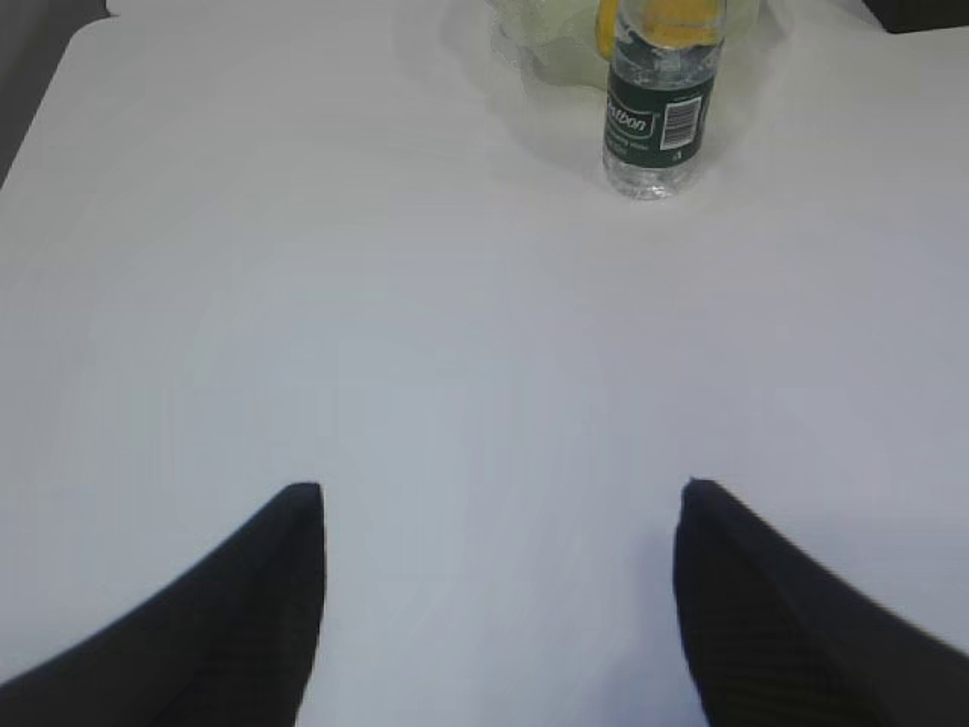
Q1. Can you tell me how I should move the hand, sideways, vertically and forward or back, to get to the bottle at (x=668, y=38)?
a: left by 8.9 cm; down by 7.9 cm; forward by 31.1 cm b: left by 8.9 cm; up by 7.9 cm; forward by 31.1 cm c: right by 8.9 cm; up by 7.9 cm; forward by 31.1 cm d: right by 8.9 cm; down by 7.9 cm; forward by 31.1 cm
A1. c

